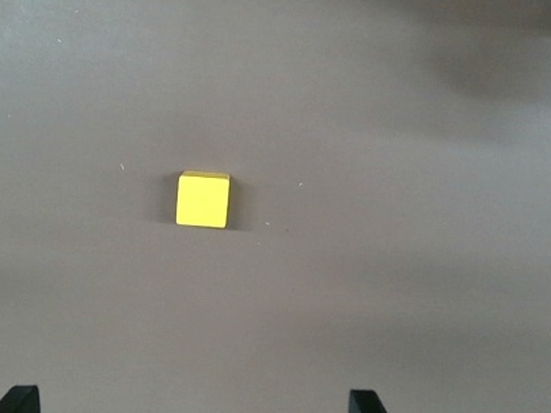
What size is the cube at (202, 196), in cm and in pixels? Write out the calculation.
True size ≈ 5.3 cm
Endpoints: (200, 225), (204, 173)
Apparent size = √((204 - 200)² + (225 - 173)²) = 52 px
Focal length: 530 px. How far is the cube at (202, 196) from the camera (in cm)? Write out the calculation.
Depth = focal length × true size / apparent size = 530 × 5.3 / 52 = 54.0 cm
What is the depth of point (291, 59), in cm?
54.3
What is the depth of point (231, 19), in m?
0.536
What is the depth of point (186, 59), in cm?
54.4
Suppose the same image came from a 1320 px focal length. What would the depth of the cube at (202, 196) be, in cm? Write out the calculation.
Depth = focal length × true size / apparent size = 1320 × 5.3 / 52 = 134.5 cm
